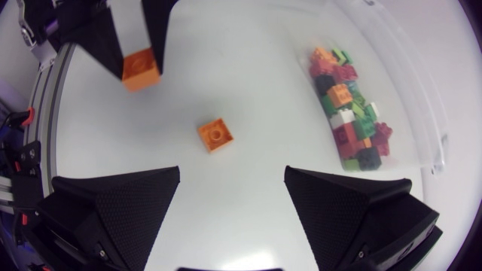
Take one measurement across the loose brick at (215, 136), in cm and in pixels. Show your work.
Real span ≈ 3.2 cm
Edges: (208, 123), (221, 146)
Span in pixels = √((221 − 208)² + (146 − 123)²) = 26 px
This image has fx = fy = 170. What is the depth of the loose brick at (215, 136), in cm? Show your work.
Depth = focal length × real span ÷ span in pixels = 170 × 3.2 ÷ 26 = 20.9 cm
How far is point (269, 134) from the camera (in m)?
0.233
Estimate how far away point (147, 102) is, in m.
0.218
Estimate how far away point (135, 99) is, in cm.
21.6
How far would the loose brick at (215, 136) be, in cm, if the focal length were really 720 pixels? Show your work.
Depth = focal length × real span ÷ span in pixels = 720 × 3.2 ÷ 26 = 88.6 cm
